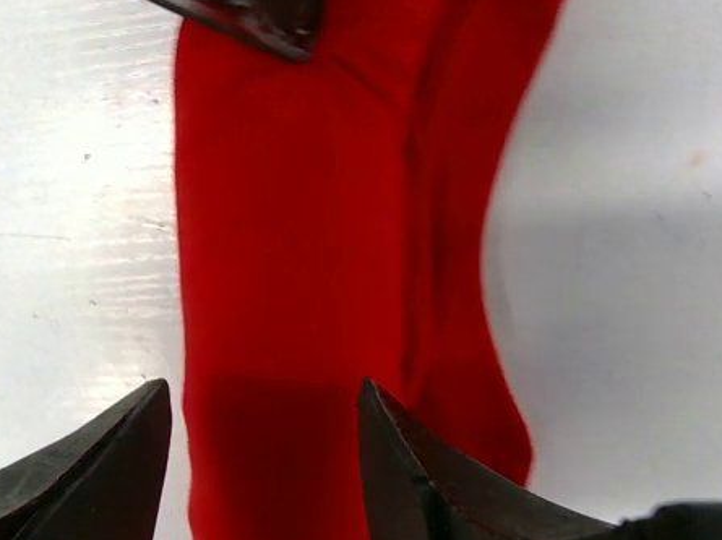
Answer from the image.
Whether the red fabric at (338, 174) is to the gripper's right. Write 1 for yes and 0 for no.
1
Along the direction of approach, how far does the red fabric lie ahead of the tips?
1.1 inches.
